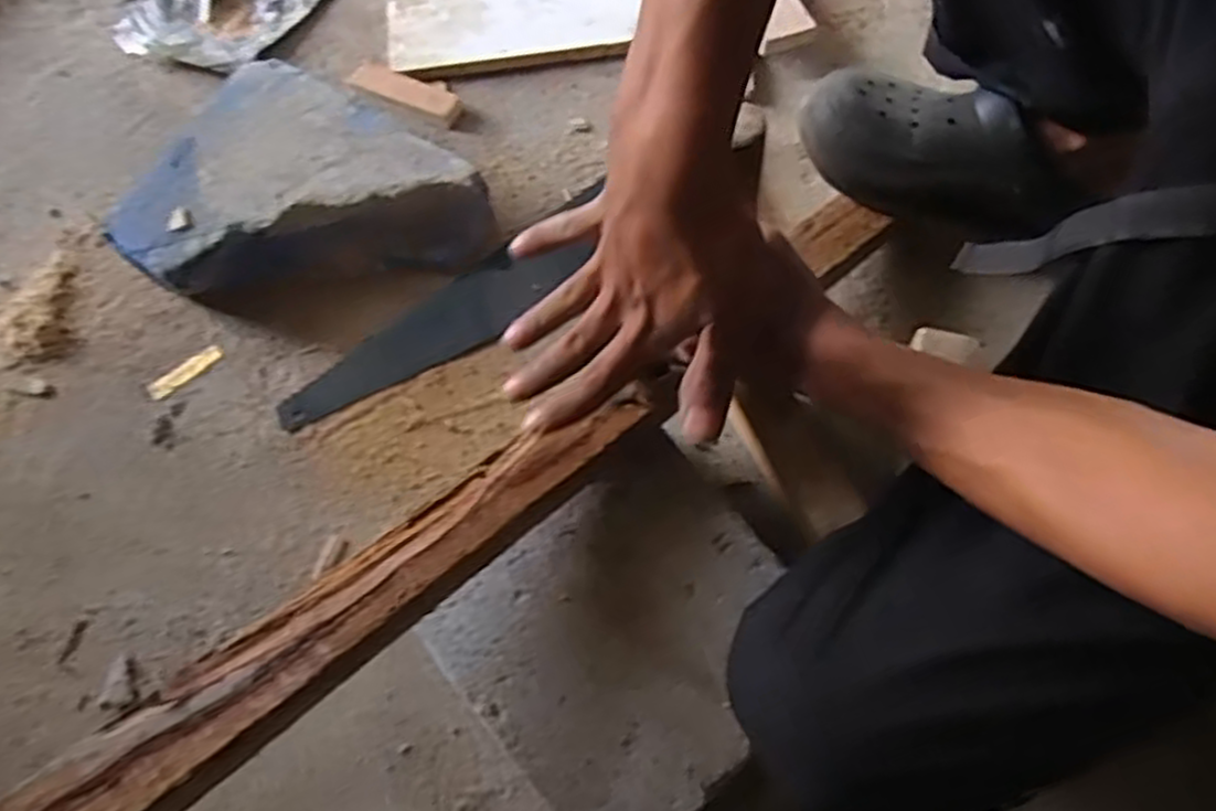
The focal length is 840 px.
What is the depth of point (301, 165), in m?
0.655
